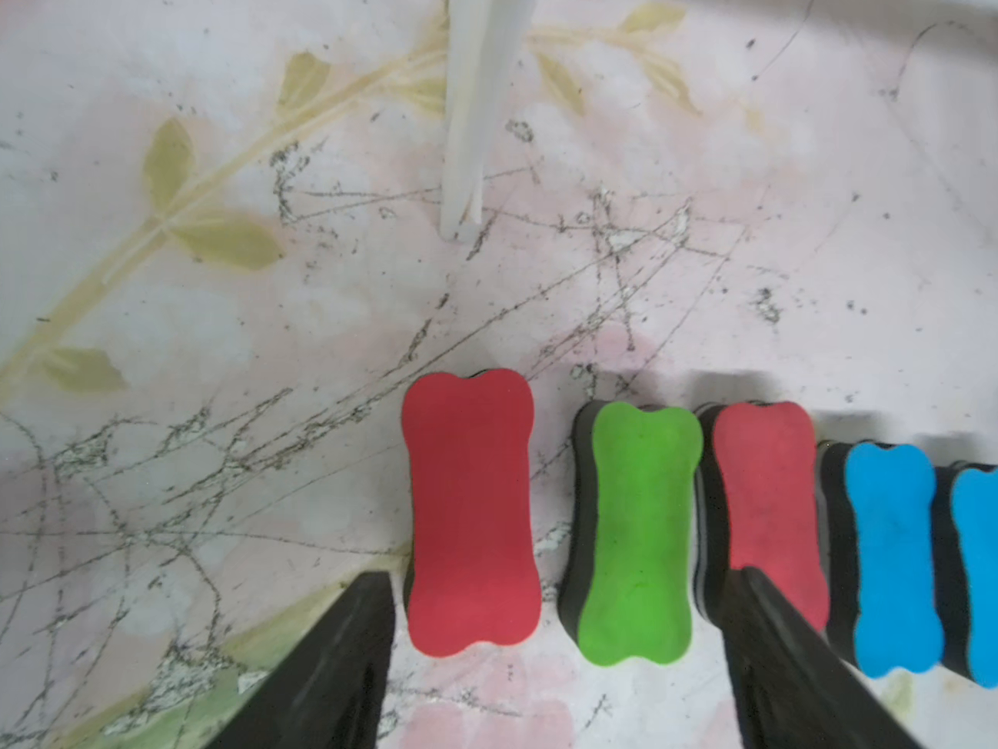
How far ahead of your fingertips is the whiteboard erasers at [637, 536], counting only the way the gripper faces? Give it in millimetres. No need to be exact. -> I'd say 47 millimeters.
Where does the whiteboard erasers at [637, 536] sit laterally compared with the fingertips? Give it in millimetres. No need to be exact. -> Roughly 24 millimeters to the right for the whiteboard erasers at [637, 536].
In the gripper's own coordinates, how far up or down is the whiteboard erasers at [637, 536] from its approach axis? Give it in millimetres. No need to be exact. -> The gripper's vertical error to the whiteboard erasers at [637, 536], expressed in its own frame, is 40 millimeters down.
